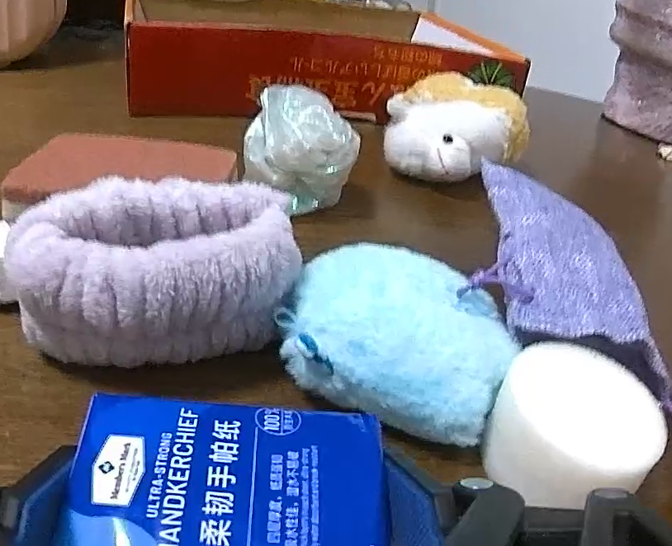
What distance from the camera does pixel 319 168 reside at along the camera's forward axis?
0.307m

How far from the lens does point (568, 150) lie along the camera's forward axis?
1.754ft

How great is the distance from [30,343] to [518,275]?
18.9 centimetres

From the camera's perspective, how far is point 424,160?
14.57 inches

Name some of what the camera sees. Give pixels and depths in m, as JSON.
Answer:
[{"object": "light-blue fluffy pouch", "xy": [390, 340], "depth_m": 0.190}, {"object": "white foam cylinder", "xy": [576, 421], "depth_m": 0.173}, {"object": "blue handkerchief pack", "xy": [228, 501], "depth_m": 0.121}, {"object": "red cardboard box", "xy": [316, 63], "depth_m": 0.441}, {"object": "lilac fluffy headband", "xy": [151, 278], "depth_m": 0.174}, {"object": "plush toy", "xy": [455, 134], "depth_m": 0.373}]

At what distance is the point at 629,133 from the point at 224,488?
69.2cm

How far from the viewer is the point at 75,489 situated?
0.385ft

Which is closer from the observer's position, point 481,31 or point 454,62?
point 454,62

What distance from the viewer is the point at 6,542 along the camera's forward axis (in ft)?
0.236

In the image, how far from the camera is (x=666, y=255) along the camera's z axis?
38.1 cm

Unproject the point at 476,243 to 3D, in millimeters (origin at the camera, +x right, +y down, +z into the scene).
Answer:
(78, -16, 333)

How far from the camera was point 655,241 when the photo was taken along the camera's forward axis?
39.7 cm

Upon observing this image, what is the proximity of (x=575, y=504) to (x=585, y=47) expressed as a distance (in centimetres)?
119.9

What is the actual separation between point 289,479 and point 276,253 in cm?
8.8

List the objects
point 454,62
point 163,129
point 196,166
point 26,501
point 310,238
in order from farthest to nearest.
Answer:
point 454,62 > point 163,129 > point 310,238 > point 196,166 > point 26,501

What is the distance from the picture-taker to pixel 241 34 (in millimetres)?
411

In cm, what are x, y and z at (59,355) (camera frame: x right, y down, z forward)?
(-9.2, 2.7, 19.1)

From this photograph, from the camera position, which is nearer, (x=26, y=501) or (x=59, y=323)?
(x=26, y=501)
